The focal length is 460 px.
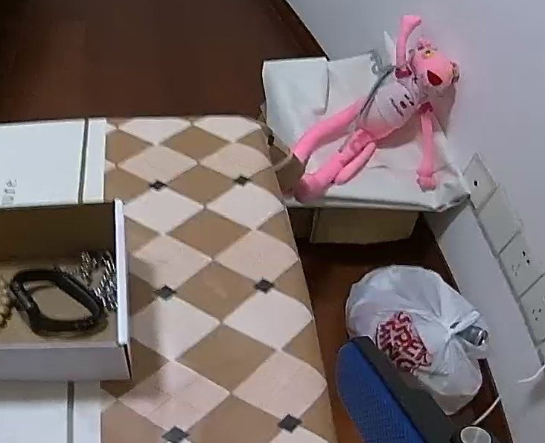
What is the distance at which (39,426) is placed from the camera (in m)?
0.28

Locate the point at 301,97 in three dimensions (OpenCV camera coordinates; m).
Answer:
(0.071, -0.267, 0.985)

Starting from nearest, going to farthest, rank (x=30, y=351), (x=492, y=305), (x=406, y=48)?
(x=30, y=351) → (x=492, y=305) → (x=406, y=48)

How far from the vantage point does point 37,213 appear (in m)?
0.32

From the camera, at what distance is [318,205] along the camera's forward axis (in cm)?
82.1

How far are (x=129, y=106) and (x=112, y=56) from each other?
10.99 inches

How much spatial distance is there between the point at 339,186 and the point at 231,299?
499 mm

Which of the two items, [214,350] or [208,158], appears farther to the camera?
[208,158]

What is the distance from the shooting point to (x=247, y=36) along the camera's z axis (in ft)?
5.03

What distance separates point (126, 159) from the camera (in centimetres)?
45.3

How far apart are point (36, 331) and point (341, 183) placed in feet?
2.04

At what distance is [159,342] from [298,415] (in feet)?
0.40

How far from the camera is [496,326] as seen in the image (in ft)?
2.51

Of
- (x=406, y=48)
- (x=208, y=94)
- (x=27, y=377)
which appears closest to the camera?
(x=27, y=377)

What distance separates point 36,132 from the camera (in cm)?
45.6

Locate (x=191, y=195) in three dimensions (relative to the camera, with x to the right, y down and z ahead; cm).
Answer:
(-7.7, -2.5, 43.6)

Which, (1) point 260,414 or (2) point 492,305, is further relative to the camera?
(2) point 492,305

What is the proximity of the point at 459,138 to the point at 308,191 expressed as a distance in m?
0.33

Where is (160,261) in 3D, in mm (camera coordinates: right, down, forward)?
(-95, 35, 384)

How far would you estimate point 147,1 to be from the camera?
1619mm

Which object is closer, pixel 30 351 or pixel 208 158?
pixel 30 351

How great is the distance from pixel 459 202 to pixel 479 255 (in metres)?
0.11

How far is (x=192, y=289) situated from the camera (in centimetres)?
37.4
